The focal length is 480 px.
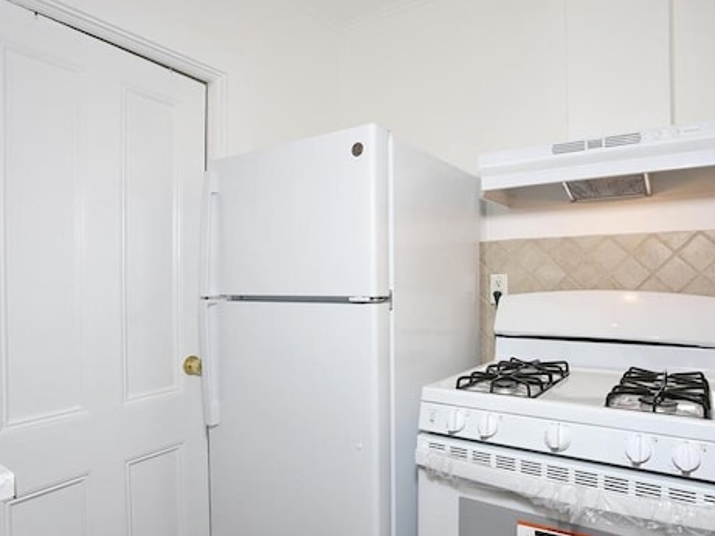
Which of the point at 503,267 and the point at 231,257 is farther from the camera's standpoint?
the point at 503,267

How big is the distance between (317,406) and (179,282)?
78 cm

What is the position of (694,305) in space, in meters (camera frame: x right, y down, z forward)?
(1.15, 0.13, 1.55)

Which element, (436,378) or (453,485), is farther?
(436,378)

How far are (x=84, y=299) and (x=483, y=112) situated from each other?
1737 mm

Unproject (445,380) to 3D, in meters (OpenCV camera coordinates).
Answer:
(0.30, 0.38, 1.58)

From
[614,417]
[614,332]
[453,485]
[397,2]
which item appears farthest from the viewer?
[397,2]

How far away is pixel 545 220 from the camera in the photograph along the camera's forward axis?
1982mm

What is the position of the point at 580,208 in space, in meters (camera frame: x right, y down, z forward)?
(0.91, -0.24, 1.89)

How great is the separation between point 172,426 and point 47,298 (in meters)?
0.64

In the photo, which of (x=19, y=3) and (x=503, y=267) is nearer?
(x=19, y=3)

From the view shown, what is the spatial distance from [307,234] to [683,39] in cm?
153

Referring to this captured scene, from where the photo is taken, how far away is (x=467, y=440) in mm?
1328

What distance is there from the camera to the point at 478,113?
2.18 meters

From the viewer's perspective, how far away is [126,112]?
5.78 ft

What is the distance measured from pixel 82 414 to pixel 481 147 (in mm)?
1843

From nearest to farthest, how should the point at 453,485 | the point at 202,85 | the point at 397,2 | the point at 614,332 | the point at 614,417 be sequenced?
the point at 614,417 < the point at 453,485 < the point at 614,332 < the point at 202,85 < the point at 397,2

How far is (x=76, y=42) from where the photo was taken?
1.64 m

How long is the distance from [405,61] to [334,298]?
150 cm

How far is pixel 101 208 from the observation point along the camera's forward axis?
1.69 m

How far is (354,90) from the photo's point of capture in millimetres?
2630

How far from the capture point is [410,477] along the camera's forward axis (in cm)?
151

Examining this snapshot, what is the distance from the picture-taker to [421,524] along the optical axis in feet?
4.60
